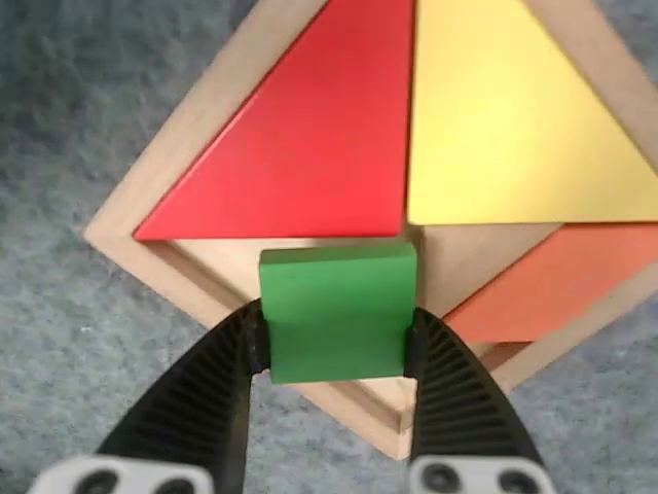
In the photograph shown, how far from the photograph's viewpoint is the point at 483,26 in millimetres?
99

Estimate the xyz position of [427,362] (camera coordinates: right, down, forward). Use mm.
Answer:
(22, 26, 101)

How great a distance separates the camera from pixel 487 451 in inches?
3.10

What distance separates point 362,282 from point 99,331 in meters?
0.090

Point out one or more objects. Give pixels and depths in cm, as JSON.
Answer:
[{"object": "red triangle", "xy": [308, 155], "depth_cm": 11.2}, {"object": "yellow triangle", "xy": [503, 124], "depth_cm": 10.8}, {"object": "square wooden tray", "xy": [154, 258], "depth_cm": 12.4}]

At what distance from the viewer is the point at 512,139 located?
0.110 metres

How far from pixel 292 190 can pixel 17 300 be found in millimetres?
94

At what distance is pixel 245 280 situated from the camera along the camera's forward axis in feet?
0.436

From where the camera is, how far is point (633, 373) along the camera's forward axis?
0.501 feet

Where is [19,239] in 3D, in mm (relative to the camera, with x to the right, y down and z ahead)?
(-86, -1, 133)

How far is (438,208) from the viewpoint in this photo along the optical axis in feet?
0.386

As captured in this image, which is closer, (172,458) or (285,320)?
(172,458)

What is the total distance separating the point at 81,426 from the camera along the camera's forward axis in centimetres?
16.5

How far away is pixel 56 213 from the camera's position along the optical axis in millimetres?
129

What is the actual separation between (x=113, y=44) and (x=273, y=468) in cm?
14.8

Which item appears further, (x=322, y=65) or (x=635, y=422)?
(x=635, y=422)

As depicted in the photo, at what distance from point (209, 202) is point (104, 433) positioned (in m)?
0.105

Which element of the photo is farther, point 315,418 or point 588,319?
point 315,418
